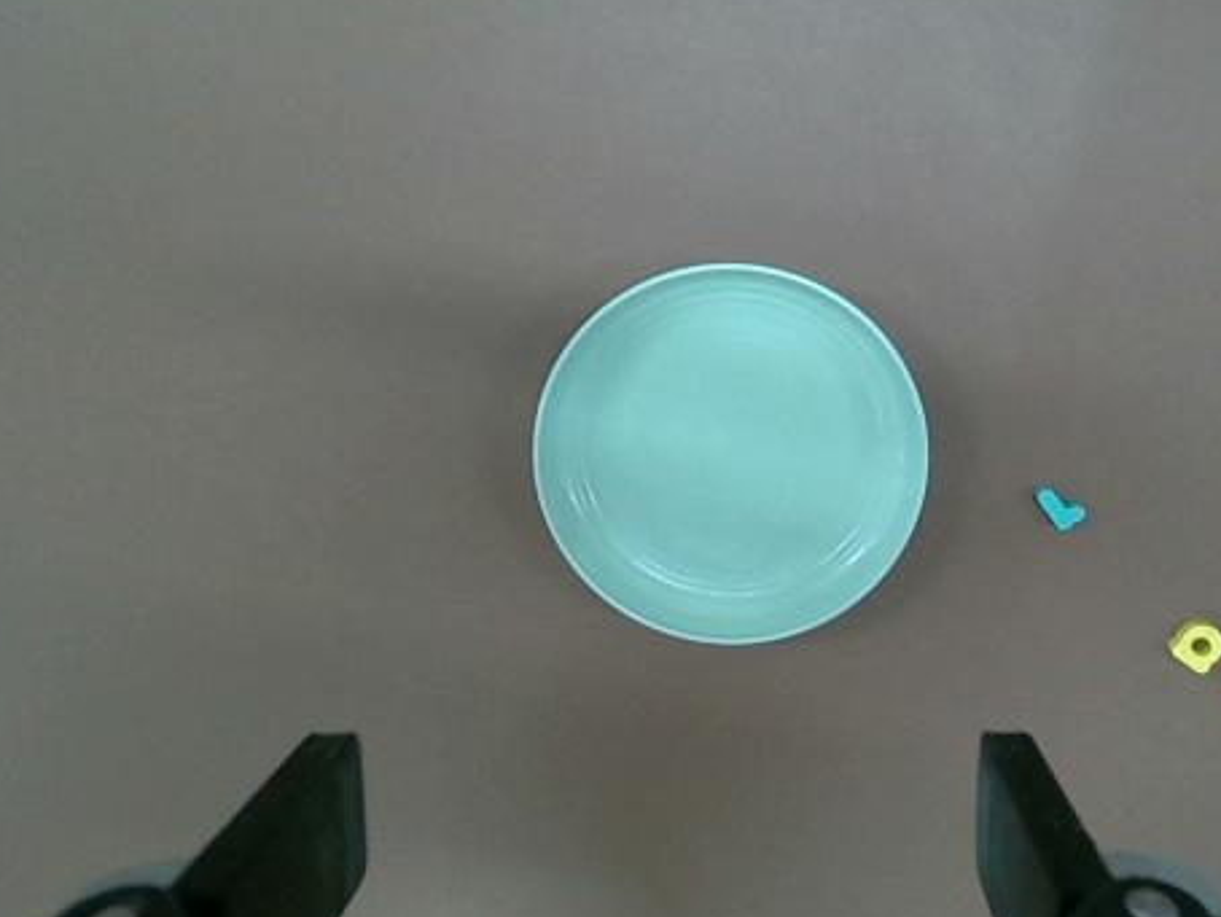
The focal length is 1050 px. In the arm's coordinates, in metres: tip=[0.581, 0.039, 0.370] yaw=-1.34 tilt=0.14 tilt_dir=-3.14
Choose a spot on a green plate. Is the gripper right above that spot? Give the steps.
Green plate: at (735, 453)
Going straight down, the gripper lands at: (742, 318)
Error right in the picture ≈ -0.004 m
Error up in the picture ≈ -0.071 m
Picture right, in the arm's axes = (cos(yaw), sin(yaw)) = (cos(-1.34), sin(-1.34)) = (0.229, -0.973)
Picture up, in the arm's axes = (-sin(yaw), cos(yaw)) = (0.973, 0.229)
Move = error right × picture right + error up × picture up = -0.004 × (0.229, -0.973) + (-0.071) × (0.973, 0.229) = (-0.070, -0.012) m
Target = tip + move = (0.581, 0.039) + (-0.070, -0.012) = (0.511, 0.027) m
Distance to move = √((-0.070)² + (-0.012)²) = 0.071 m
Lined up (within 0.02 m)? 0.071 ≥ 0.02, so no
